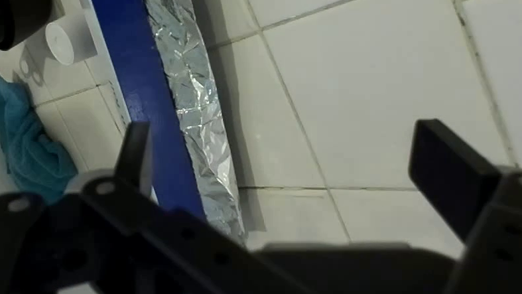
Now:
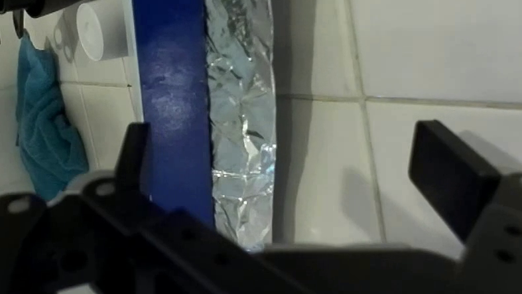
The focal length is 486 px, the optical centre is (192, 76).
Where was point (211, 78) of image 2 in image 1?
[159, 45]
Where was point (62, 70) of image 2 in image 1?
[34, 95]
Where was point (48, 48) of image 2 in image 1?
[17, 80]
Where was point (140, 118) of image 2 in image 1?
[116, 84]
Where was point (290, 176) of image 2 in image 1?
[232, 105]
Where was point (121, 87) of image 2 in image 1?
[91, 88]
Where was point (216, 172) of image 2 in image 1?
[179, 112]
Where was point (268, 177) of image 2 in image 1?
[216, 105]
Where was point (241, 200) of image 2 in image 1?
[202, 127]
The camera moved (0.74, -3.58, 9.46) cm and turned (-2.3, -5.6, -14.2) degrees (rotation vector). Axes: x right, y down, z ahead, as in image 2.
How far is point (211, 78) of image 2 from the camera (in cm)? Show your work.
Match in image 1: (159, 45)
Lens distortion: small
With the camera's turn undone = (159, 45) rotated by (2.3, 5.6, 14.2) degrees = (217, 24)
Shift in y = 24 - 78 = -54 px
Pixels from centre = 24 - 76 = -52 px
Depth = (focal length * move down - pixels from centre * move ahead) / shift = (486 * (-3.58) - (-52) * 9.46) / (-54) = (-1739.88 - (-491.92)) / (-54) = -1247.96 / (-54) = 23.1 cm
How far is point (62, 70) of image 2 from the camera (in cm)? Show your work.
Match in image 1: (34, 95)
Lens distortion: small
With the camera's turn undone = (34, 95) rotated by (2.3, 5.6, 14.2) degrees = (87, 43)
Shift in y = 43 - 70 = -27 px
Pixels from centre = 43 - 76 = -33 px
Depth = (focal length * move down - pixels from centre * move ahead) / shift = (486 * (-3.58) - (-33) * 9.46) / (-27) = (-1739.88 - (-312.18)) / (-27) = -1427.7 / (-27) = 52.9 cm
